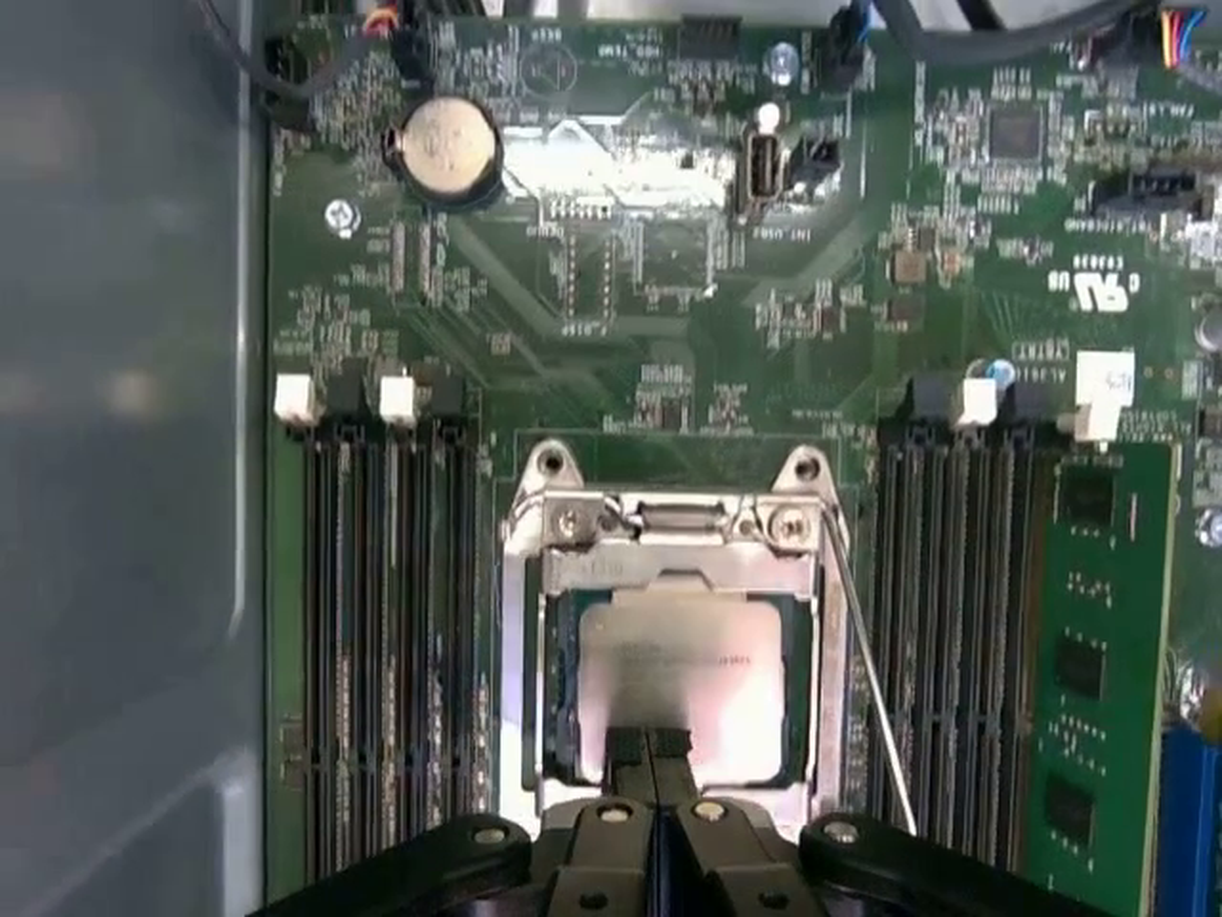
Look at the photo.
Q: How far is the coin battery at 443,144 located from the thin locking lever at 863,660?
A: I get 5.6 inches.
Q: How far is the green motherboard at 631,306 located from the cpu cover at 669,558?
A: I get 2.2 inches.
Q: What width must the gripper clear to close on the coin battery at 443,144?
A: roughly 1.0 inches
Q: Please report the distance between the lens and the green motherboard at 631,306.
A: Its depth is about 6.5 inches.
